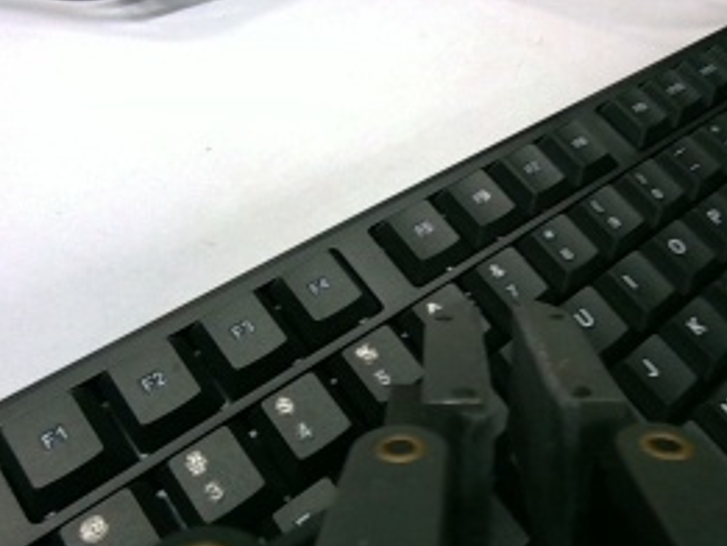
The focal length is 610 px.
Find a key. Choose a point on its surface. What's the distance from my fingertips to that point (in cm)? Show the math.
Where the fingertips would meet: pixel (497, 349), depth ≈ 11.4 cm
Key: pixel (324, 302), depth ≈ 12.9 cm
Ahead = object depth - fingertip depth = 12.9 - 11.4 = 1.5 cm
Right of the fingertips ≈ -3.5 cm
Down from the fingertips ≈ -0.9 cm
Straight-line distance = √(ahead² + right² + down²) = √(1.5² + (-3.5)² + (-0.9)²) = 3.9 cm
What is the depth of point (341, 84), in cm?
19.6
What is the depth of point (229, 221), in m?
0.162
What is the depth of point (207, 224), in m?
0.161
